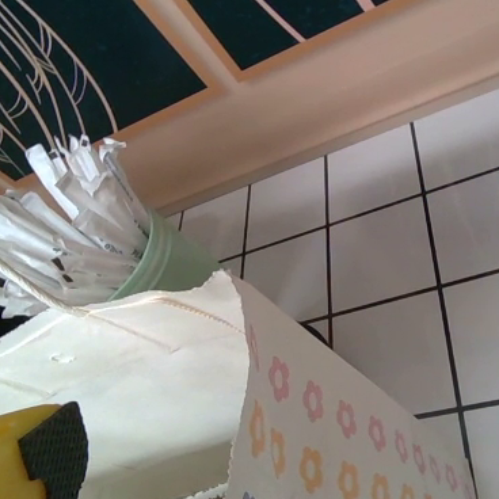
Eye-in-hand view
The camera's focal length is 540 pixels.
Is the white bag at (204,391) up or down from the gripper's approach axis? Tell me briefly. Go down.
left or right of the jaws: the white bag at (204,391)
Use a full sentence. The lateral correction needed for the white bag is to the left.
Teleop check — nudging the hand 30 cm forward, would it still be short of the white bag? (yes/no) No.
